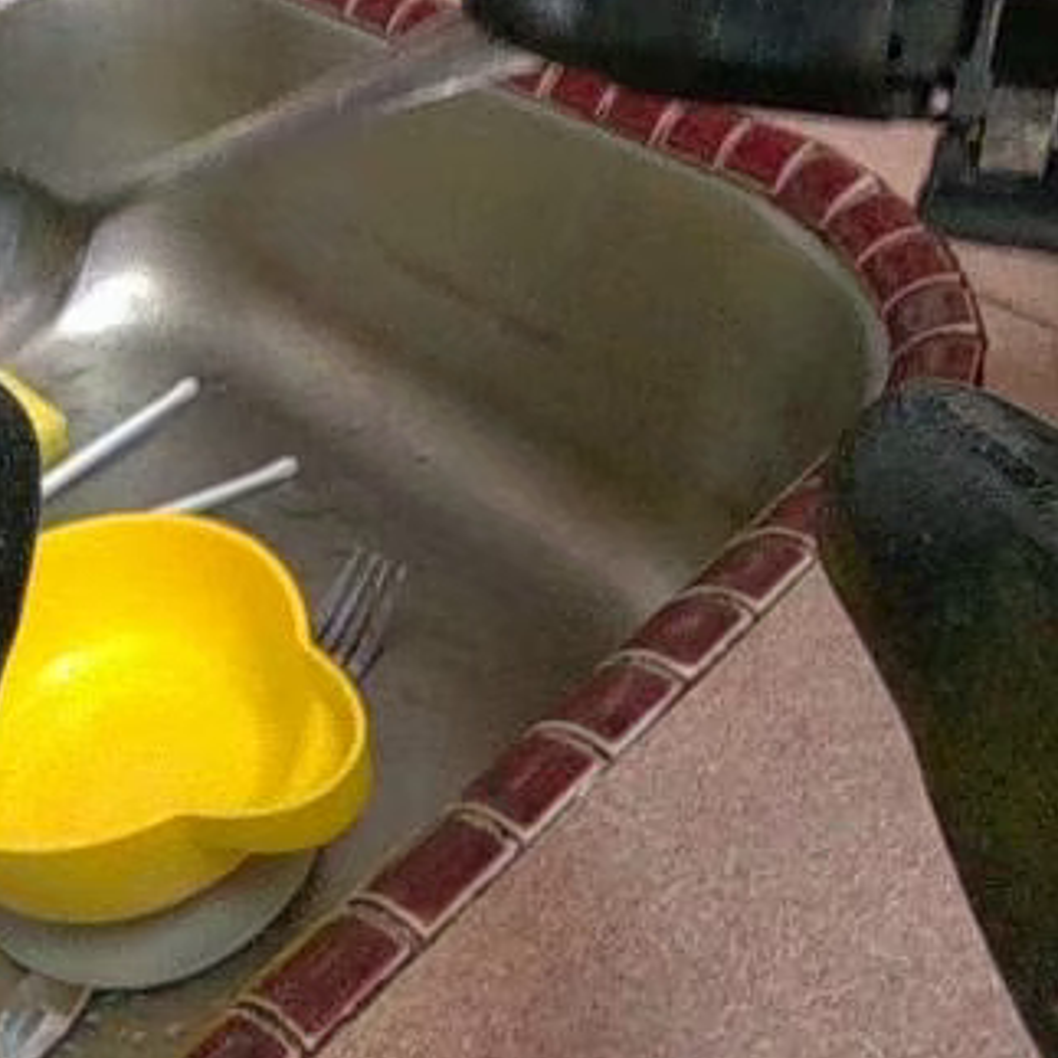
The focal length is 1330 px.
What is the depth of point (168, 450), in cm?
46.5
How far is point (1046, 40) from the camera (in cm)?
17.0
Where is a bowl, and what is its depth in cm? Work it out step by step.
Location: (175, 728)
Endpoints: (138, 917), (235, 529)
Apparent size = √((235 − 138)² + (917 − 529)²) = 400 px
Physical size ≈ 9.7 cm
Distance from the camera = focal length × physical size ÷ apparent size = 1330 × 9.7 ÷ 400 = 32.3 cm
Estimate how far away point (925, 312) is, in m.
0.29
